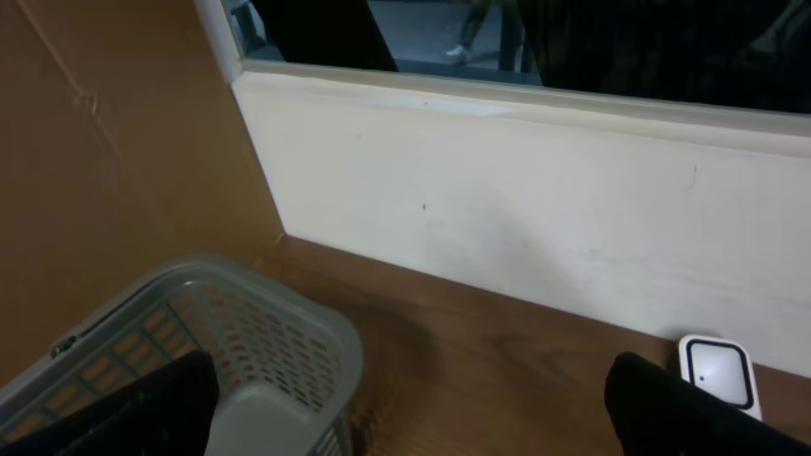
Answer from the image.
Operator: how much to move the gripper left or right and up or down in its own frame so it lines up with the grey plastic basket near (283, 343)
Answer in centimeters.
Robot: Left by 15.4 cm / down by 27.6 cm
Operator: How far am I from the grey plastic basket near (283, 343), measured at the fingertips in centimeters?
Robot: About 44.9 cm
